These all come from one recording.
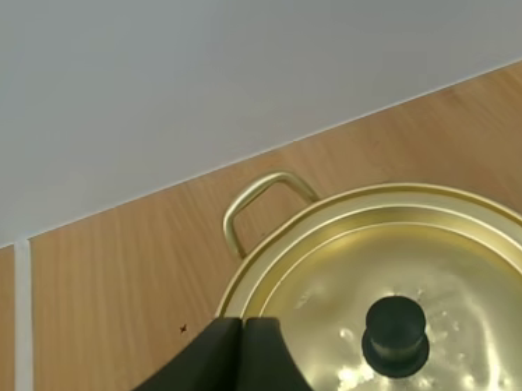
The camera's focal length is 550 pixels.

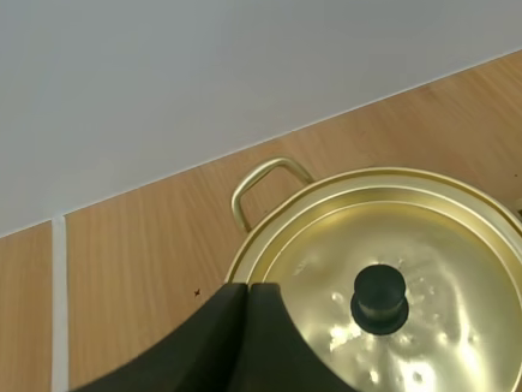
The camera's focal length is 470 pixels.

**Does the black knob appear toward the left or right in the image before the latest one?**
Right

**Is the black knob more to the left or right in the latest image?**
Right

